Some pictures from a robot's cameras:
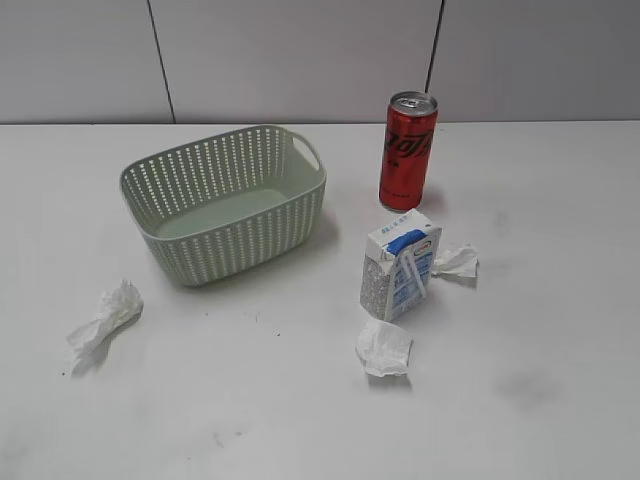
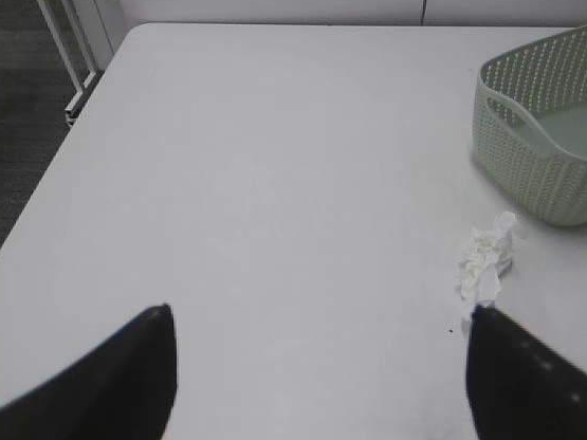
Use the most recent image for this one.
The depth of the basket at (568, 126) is 20.3 inches.
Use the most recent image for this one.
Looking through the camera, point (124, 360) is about 3.7 inches away.
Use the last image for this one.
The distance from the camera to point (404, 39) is 24.9 inches.
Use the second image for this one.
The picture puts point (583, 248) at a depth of 16.1 inches.
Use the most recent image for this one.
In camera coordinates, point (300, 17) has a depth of 27.5 inches.
